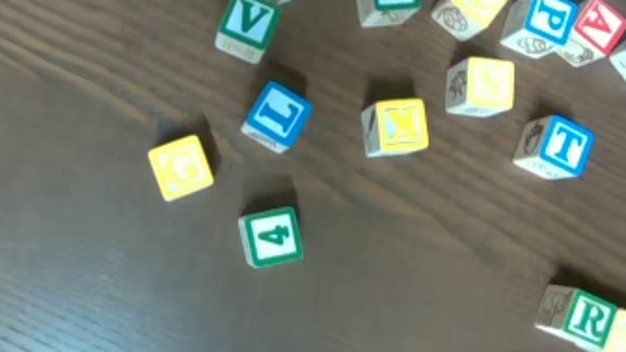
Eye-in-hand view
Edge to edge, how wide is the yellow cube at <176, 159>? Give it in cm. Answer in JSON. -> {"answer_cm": 3.0}
